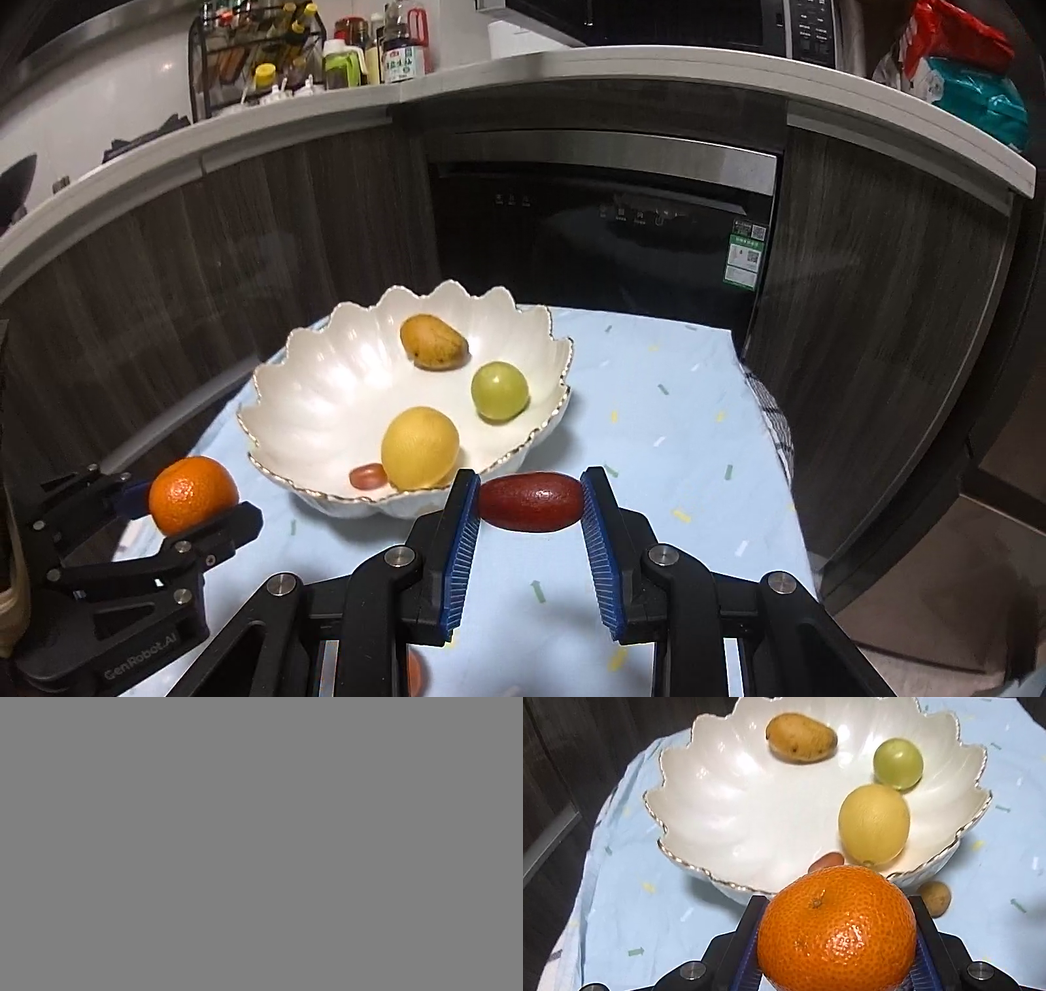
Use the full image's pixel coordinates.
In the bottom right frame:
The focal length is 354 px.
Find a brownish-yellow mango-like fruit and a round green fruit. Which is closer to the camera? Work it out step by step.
Brownish-yellow mango-like fruit: at (801, 737), depth ≈ 35.0 cm
Round green fruit: at (897, 763), depth ≈ 31.0 cm
Comparison: 31.0 < 35.0
Closer to the camera: round green fruit
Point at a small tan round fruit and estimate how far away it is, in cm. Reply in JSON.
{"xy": [934, 897], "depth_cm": 23.2}
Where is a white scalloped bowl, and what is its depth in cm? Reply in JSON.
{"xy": [724, 792], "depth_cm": 33.0}
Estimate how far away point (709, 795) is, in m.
0.317
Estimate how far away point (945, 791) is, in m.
0.302
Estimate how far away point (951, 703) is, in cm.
47.0
